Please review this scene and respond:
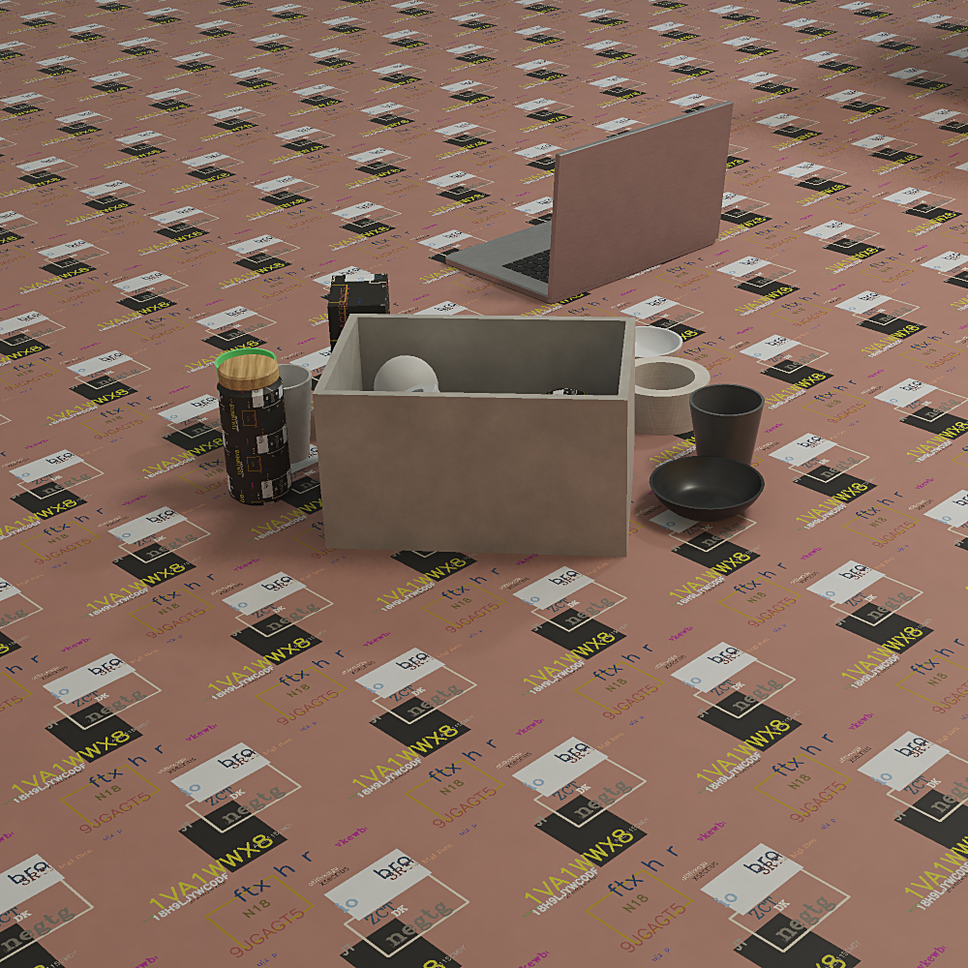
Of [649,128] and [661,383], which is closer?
[661,383]

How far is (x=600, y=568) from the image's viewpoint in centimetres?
167.8

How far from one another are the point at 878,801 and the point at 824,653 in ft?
0.68

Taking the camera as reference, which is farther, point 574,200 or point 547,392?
point 574,200

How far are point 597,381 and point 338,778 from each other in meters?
0.59

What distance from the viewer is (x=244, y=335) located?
2218 millimetres

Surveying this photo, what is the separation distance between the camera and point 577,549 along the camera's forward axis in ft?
5.57

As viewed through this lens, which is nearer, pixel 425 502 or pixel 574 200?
pixel 425 502

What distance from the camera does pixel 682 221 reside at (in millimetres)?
2383

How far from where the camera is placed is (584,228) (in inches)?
88.63

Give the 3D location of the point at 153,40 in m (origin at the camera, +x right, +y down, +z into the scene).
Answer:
(-0.695, -0.934, 3.639)

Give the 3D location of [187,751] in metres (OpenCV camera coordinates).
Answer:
(-0.247, 0.223, 1.439)

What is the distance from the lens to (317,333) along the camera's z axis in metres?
2.22

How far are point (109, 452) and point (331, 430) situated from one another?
382 mm

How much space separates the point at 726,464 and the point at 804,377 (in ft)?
0.98

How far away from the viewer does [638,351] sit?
2.12m

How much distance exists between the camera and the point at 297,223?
259.2 cm
